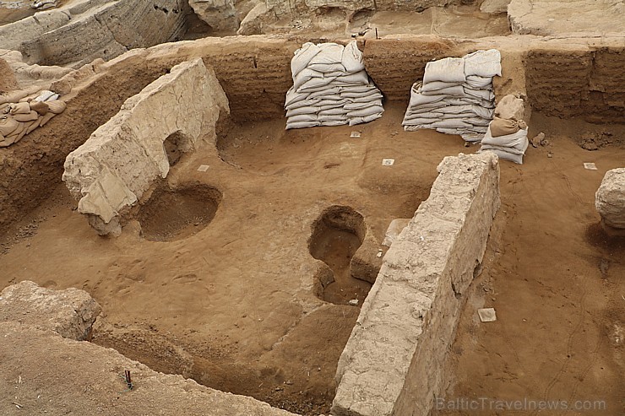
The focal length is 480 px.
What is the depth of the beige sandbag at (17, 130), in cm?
718.0
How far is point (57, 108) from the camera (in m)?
7.590
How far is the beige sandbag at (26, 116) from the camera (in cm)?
725.8
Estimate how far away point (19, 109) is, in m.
7.238
